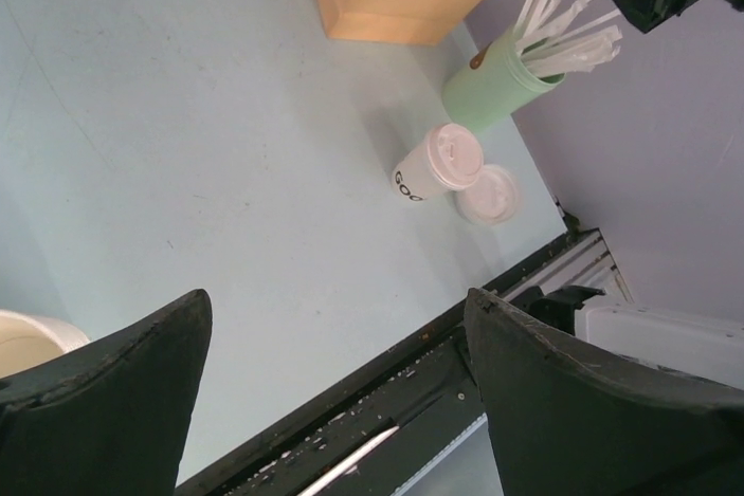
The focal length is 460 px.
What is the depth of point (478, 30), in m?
0.851
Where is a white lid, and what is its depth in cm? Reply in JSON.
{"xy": [487, 202], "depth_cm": 70.0}
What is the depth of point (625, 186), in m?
0.778
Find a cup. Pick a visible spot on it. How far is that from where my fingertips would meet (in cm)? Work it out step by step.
Where the fingertips would meet: at (337, 298), depth ≈ 14.9 cm
Cup: at (437, 168), depth ≈ 56.2 cm
Forward = object depth − fingertip depth = 56.2 − 14.9 = 41.3 cm
Right of the fingertips ≈ 11.9 cm
Down from the fingertips ≈ -11.1 cm
Total distance = √(forward² + right² + down²) = √(41.3² + 11.9² + (-11.1)²) = 44.4 cm
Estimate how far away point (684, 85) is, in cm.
65.3
